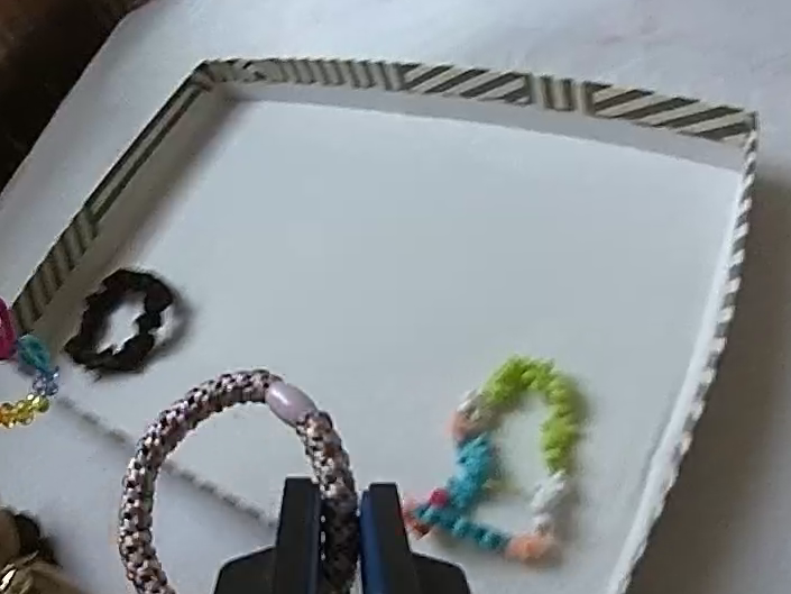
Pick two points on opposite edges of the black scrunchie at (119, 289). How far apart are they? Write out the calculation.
Physical size ≈ 6.0 cm
Opposite edges: (96, 374), (145, 272)
Size in the image = √((145 − 96)² + (374 − 272)²) = 113 px
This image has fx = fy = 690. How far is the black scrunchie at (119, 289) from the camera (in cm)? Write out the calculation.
Depth = focal length × physical size / size in the image = 690 × 6.0 / 113 = 36.6 cm
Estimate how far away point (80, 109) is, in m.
0.511
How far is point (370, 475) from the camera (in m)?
0.262
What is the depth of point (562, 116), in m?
0.306
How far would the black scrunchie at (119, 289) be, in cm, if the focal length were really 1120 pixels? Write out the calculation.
Depth = focal length × physical size / size in the image = 1120 × 6.0 / 113 = 59.5 cm
